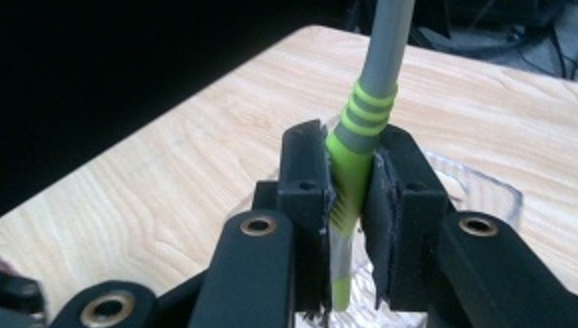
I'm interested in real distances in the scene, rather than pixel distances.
(1) Measure how far the spot at pixel (231, 123) and the spot at pixel (471, 105) are from each other. Tell me briefly.
Solution: Roughly 25.9 cm.
(2) Measure how far the green handle located at (349, 163) and the spot at pixel (455, 225) are from each other. Tell me briefly.
Solution: Roughly 2.7 cm.
(3) Measure how far the spot at pixel (153, 79) and the spot at pixel (411, 225) are from each other. Tell me briefly.
Solution: Roughly 84.3 cm.
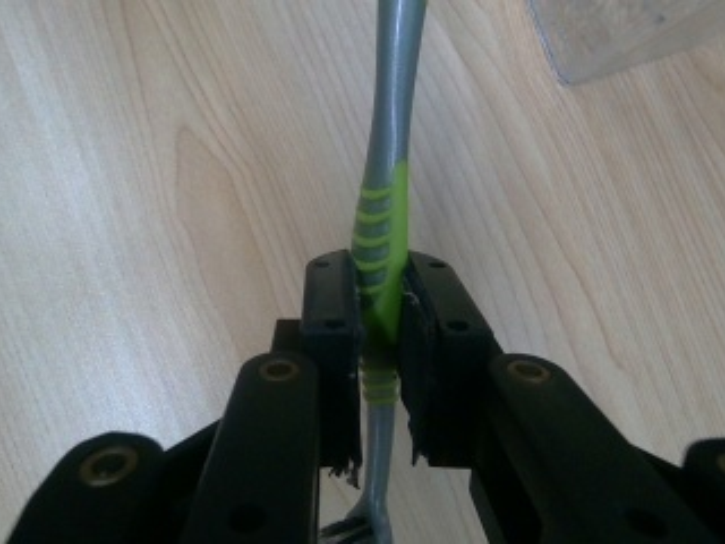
(4) Measure how far the spot at pixel (218, 252) and the toothbrush located at (381, 243) are from each other. Tell me briefly.
Solution: Roughly 10.8 cm.
(5) Measure how far the spot at pixel (698, 363) and the spot at pixel (103, 259) are from each other. Tell me briefly.
Solution: Roughly 24.1 cm.
(6) Measure how far the spot at pixel (646, 279) and the spot at pixel (214, 379) are from each other. Tell me briefly.
Solution: Roughly 17.9 cm.
